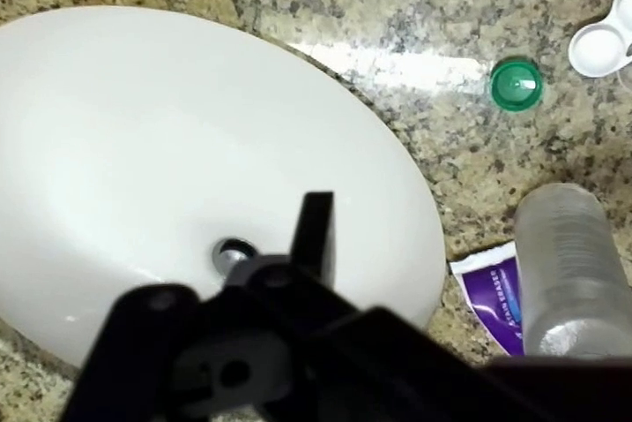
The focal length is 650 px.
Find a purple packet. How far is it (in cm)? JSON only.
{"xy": [494, 295], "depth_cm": 43.0}
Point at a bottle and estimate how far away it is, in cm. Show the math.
Pixel: (574, 268)
Edges: (519, 276), (623, 267)
Apparent span = √((623 − 519)² + (276 − 267)²) = 104 px
Real span ≈ 5.3 cm
Depth = focal length × real span ÷ apparent span = 650 × 5.3 ÷ 104 = 33.1 cm
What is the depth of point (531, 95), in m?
0.388
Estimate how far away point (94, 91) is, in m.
0.441
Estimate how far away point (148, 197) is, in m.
0.473
